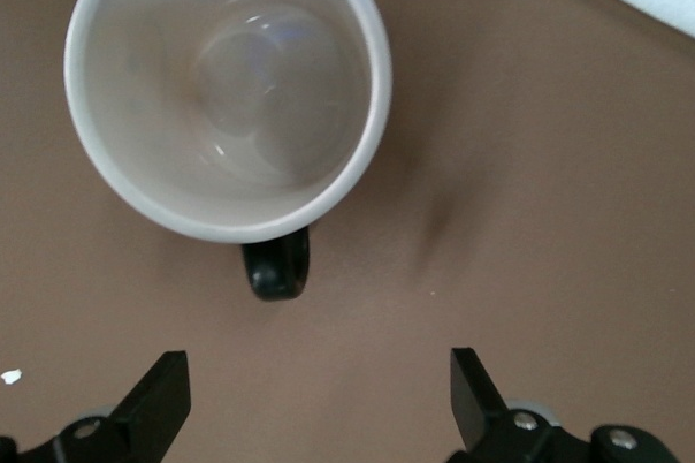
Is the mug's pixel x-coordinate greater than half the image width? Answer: no
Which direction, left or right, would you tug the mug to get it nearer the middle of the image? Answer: right
